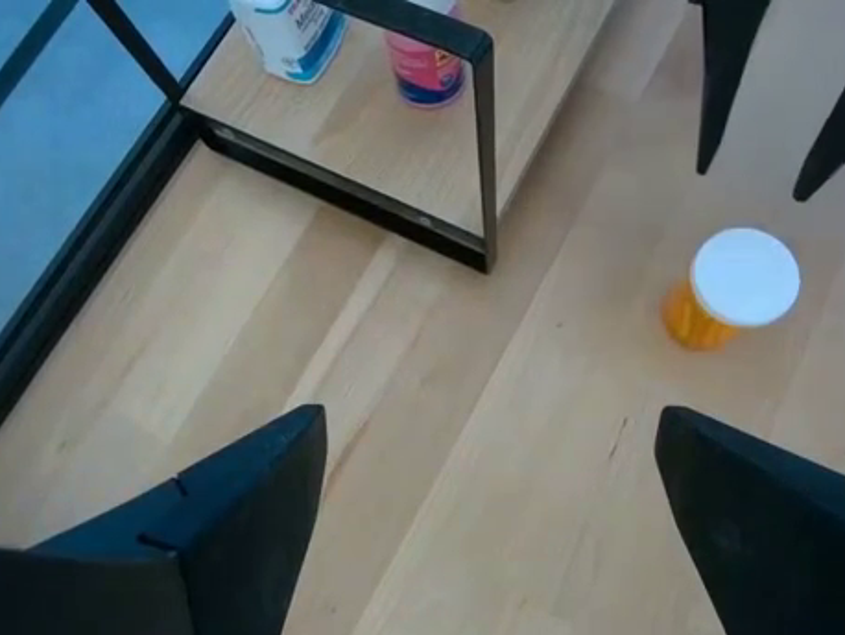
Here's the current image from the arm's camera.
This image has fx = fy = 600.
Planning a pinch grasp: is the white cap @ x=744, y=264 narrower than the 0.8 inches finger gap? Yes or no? no
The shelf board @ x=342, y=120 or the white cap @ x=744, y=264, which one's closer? the white cap
